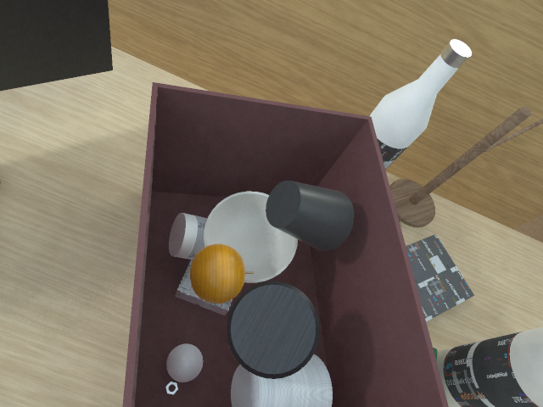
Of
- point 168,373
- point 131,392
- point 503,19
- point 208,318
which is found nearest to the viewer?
point 131,392

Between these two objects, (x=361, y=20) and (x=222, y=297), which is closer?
(x=222, y=297)

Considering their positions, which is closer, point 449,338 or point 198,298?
point 198,298

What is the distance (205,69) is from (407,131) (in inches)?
24.53

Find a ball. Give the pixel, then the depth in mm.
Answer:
[184,363], 436 mm

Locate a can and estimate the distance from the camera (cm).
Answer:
(273, 330), 34.2 cm

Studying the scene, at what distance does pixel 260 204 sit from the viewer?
18.86 inches

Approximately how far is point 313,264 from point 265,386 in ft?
0.86

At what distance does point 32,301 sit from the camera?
46.1 cm

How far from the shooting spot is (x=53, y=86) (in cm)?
61.4

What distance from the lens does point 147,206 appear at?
327 mm

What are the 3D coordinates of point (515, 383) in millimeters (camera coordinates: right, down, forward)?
(276, 204, 429)

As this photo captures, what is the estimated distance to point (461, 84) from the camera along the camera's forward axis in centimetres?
81.0

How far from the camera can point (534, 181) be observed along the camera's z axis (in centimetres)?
96.2

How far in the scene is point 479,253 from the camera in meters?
0.72

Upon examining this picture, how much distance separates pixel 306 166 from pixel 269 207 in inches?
6.03

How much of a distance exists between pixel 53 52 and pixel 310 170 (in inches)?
14.41

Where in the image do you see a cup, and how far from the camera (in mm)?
(310, 214), 391 mm

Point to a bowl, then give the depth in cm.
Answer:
[250, 235], 47.4 cm

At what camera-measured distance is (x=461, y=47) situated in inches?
17.97

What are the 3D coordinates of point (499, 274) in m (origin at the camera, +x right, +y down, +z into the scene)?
(0.424, 0.132, 0.705)
